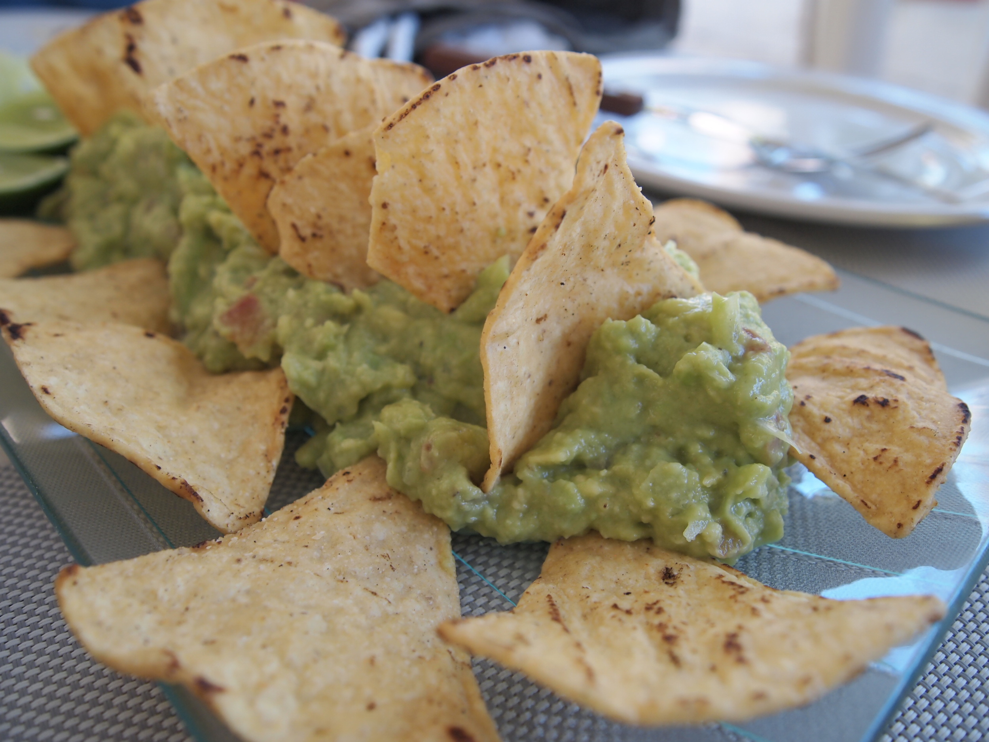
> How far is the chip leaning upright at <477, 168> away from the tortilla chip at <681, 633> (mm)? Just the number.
99
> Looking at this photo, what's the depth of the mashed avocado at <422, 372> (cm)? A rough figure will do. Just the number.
23
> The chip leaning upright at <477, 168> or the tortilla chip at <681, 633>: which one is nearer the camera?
tortilla chip
